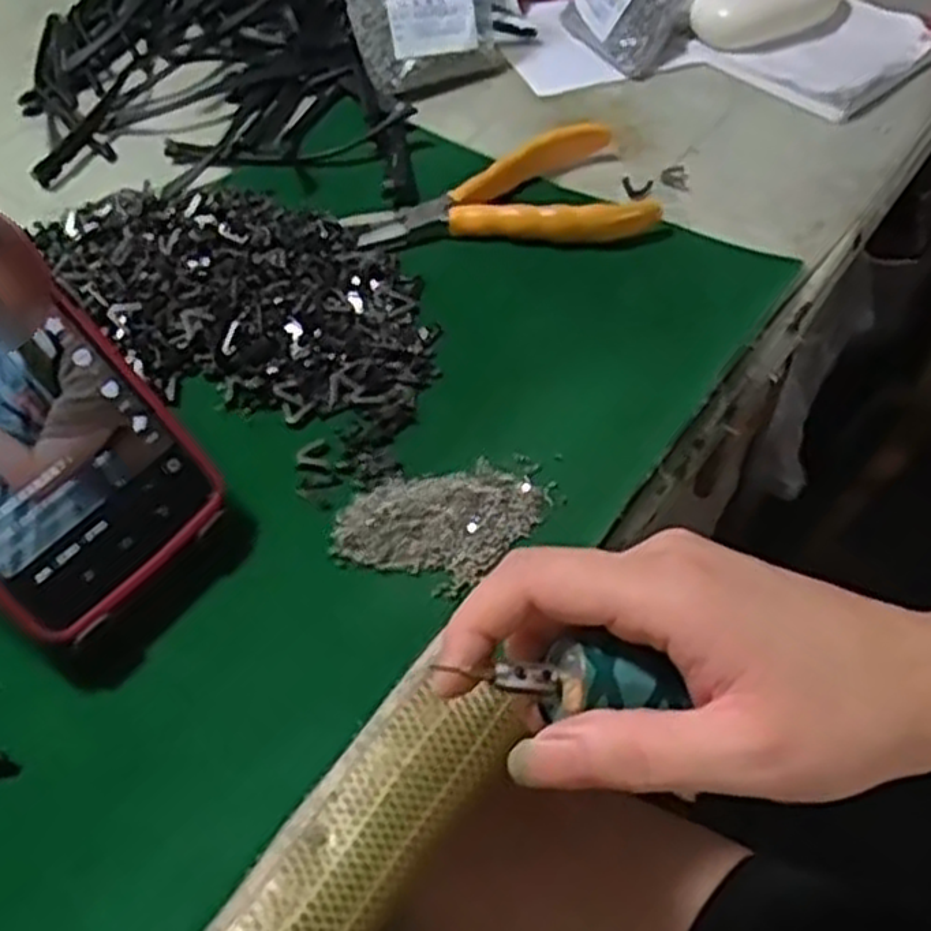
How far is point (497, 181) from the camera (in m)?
0.455
